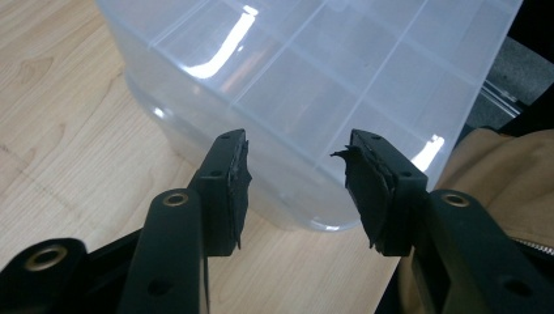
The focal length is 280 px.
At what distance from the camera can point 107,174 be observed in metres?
0.269

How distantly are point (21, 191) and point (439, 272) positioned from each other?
326 mm

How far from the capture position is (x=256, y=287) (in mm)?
261

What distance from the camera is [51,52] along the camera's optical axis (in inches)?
11.61

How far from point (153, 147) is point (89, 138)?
2.41 inches

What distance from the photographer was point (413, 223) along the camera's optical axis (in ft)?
0.262

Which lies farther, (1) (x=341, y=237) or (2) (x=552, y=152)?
(2) (x=552, y=152)

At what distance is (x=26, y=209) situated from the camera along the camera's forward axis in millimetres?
249

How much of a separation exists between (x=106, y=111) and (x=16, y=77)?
94 mm

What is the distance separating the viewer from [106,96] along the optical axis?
0.291 m

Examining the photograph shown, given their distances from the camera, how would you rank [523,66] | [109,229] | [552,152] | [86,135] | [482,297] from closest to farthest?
[482,297] < [109,229] < [86,135] < [552,152] < [523,66]

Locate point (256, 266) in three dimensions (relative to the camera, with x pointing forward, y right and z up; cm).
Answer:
(26.6, -1.8, -10.4)

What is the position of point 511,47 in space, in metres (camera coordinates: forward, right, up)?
(1.315, 1.105, 0.508)

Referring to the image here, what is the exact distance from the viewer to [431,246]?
0.071 m

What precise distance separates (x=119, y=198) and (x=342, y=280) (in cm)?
22.8

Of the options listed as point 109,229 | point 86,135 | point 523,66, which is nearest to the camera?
point 109,229

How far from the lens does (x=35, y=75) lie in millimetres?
285

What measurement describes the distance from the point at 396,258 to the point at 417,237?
0.800 feet

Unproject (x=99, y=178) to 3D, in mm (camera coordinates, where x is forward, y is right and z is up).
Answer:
(266, -166, -21)

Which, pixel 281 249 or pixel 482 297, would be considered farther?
pixel 281 249

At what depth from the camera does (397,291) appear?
0.327m

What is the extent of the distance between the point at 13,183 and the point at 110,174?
0.263 ft

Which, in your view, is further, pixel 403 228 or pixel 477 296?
pixel 403 228
